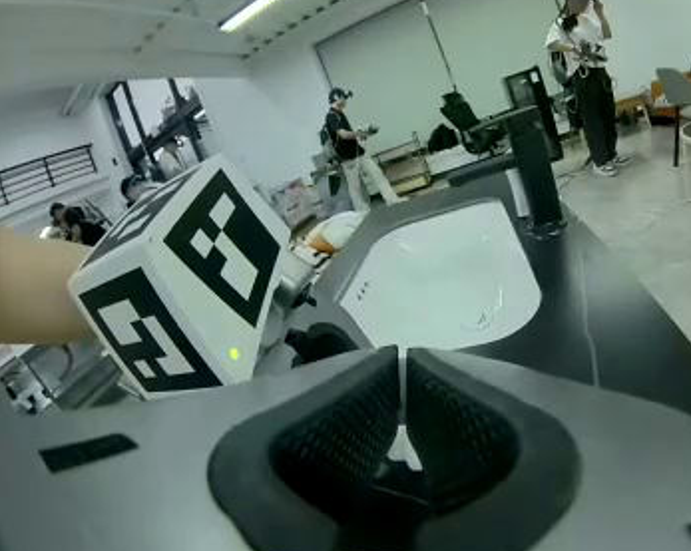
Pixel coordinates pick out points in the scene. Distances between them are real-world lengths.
### How far off is the point at (439,191) from the point at (150,275)? Reply in plain English.
The distance of the point at (150,275) from the point at (439,191) is about 81.9cm.

### The point at (188,347) is how far from the camera? Reply in plain English.
The point at (188,347) sits 10.4cm from the camera.

### Tell me the distance between the camera and the point at (646,30). Reply in plain English.
In camera coordinates, the point at (646,30) has a depth of 181.1cm.

### quick check: the point at (150,275) or the point at (439,191) closer to cam? Reply in plain English.
Checking the point at (150,275) against the point at (439,191), the one with less depth is the point at (150,275).

